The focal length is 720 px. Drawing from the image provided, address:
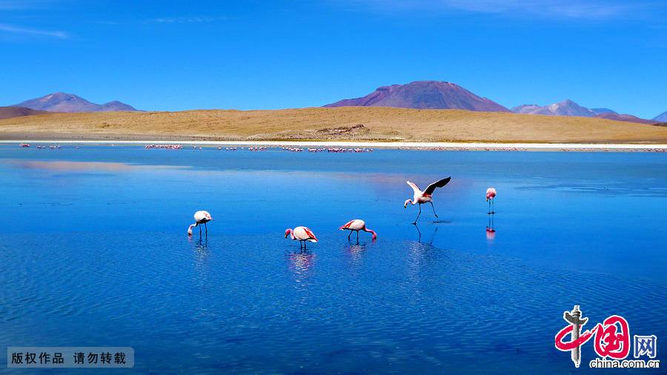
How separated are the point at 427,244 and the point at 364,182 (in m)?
15.5

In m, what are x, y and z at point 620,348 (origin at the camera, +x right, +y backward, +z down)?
(3.34, -8.41, 1.88)

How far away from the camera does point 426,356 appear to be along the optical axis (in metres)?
8.13

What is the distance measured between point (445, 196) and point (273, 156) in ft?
113

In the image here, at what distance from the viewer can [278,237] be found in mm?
15602

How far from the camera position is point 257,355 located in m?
8.14

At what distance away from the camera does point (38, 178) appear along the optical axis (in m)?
31.6

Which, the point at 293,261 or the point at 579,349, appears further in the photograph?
the point at 293,261

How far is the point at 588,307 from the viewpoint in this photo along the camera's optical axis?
392 inches

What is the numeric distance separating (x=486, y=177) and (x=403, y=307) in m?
25.1

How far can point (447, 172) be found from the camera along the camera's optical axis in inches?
1523

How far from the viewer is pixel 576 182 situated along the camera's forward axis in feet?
102

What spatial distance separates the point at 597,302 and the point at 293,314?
4302mm

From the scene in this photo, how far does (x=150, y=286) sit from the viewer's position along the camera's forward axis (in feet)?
36.4

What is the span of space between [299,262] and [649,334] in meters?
6.06

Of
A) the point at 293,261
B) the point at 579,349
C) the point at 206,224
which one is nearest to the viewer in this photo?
the point at 579,349

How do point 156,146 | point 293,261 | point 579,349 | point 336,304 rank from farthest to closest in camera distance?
point 156,146, point 293,261, point 336,304, point 579,349

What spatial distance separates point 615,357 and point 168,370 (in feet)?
16.6

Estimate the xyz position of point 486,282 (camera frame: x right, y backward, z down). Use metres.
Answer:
(2.42, -11.44, 1.51)

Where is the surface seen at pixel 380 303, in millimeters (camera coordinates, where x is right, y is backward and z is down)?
(664, -10188, 1636)

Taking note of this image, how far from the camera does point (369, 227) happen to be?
1733cm

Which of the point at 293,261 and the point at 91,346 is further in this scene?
the point at 293,261

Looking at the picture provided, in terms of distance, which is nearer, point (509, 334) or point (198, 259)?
point (509, 334)
